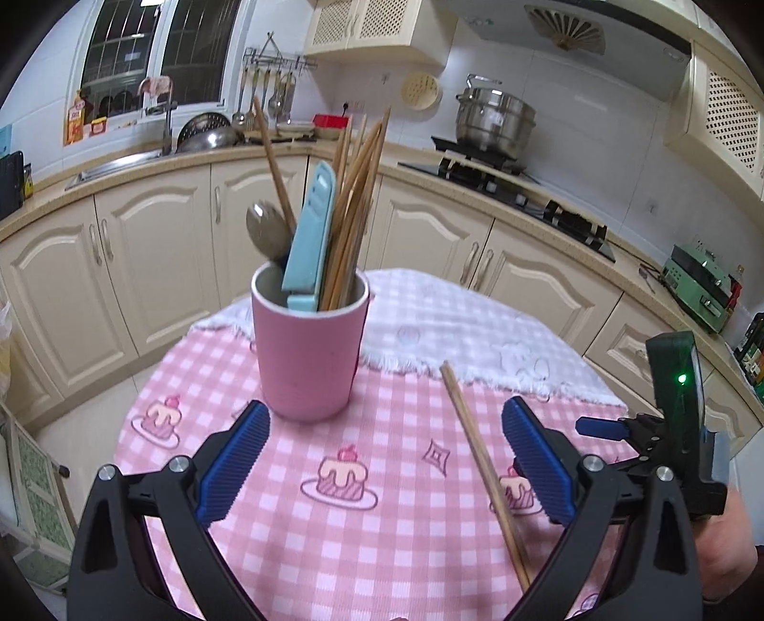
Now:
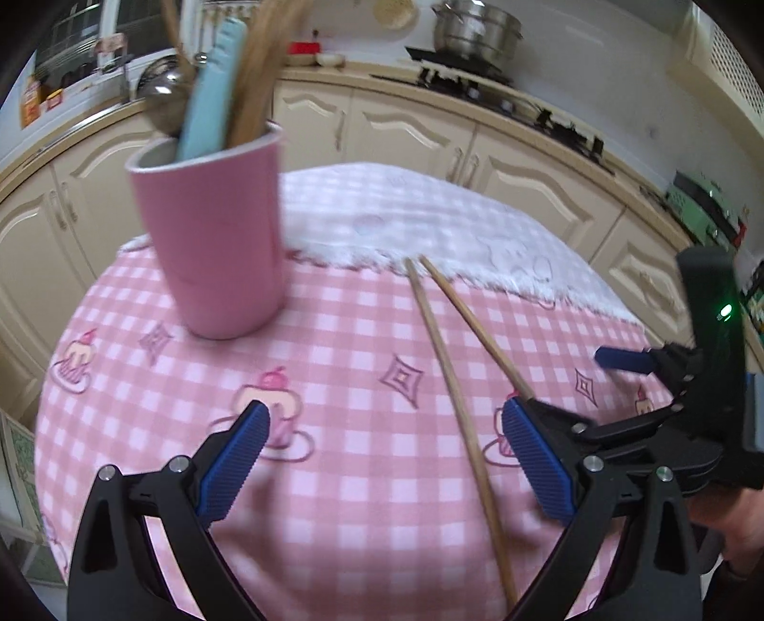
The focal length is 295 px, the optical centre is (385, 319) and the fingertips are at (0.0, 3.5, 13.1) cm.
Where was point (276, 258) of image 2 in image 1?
[355, 370]
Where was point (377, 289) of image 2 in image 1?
[417, 390]
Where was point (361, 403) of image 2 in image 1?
[409, 472]
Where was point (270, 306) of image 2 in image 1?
[343, 401]
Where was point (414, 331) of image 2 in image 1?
[444, 423]
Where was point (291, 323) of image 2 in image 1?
[357, 414]
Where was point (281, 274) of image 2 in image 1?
[352, 379]
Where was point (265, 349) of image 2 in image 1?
[340, 432]
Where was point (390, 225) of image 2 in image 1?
[424, 336]
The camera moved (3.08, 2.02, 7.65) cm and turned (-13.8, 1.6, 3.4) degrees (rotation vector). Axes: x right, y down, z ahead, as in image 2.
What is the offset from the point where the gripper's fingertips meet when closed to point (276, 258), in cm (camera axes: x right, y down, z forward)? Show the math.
Same point in image 1: (355, 370)
Lens distortion: too large to triangulate
Estimated depth ≈ 15.3 cm
Right of the camera ≈ -6.0 cm
Down from the camera ≈ -3.4 cm
From the fingertips = (right, down, depth) - fingertips = (-6.0, -3.4, 15.3) - (0.0, 3.5, 13.1) = (-6.0, -6.9, 2.2) cm
If I closed now, would that point be between the fingertips? no
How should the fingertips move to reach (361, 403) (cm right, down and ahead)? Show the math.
Same point in image 1: (409, 472)
Lens distortion: too large to triangulate
Estimated depth ≈ 15.2 cm
Right of the camera ≈ -1.2 cm
Down from the camera ≈ 4.5 cm
From the fingertips = (right, down, depth) - fingertips = (-1.2, 4.5, 15.2) - (0.0, 3.5, 13.1) = (-1.2, 1.0, 2.1) cm
If I closed now, would that point be between the fingertips? no
